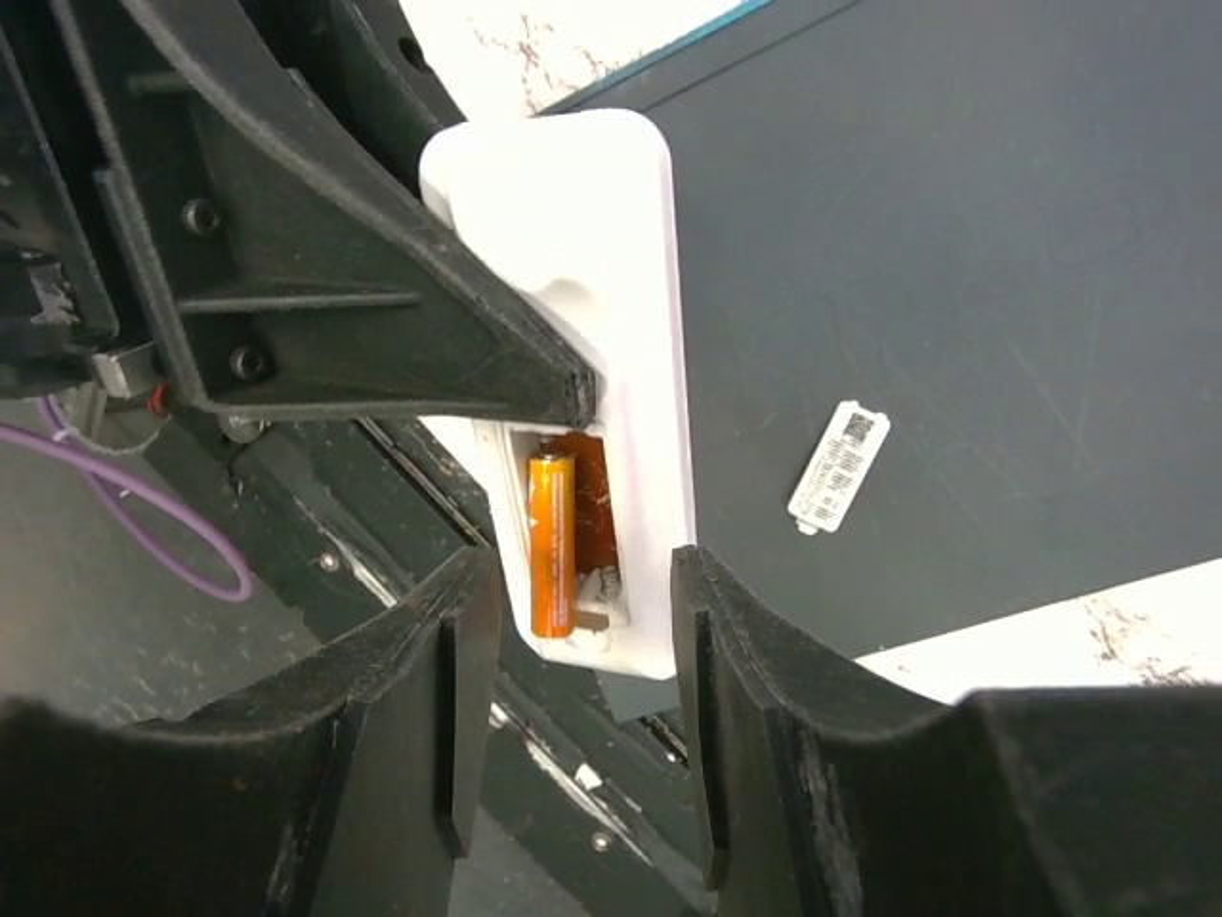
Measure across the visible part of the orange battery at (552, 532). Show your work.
Physical size ≈ 4.3 cm
Edges: (552, 455), (552, 637)
Size in pixels = 637 − 455 = 182 px
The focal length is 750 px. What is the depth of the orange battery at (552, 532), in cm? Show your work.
Depth = focal length × physical size ÷ size in pixels = 750 × 4.3 ÷ 182 = 17.7 cm
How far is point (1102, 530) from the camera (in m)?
0.320
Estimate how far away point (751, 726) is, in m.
0.069
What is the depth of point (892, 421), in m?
0.330
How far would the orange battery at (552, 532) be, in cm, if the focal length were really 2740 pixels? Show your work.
Depth = focal length × physical size ÷ size in pixels = 2740 × 4.3 ÷ 182 = 64.7 cm
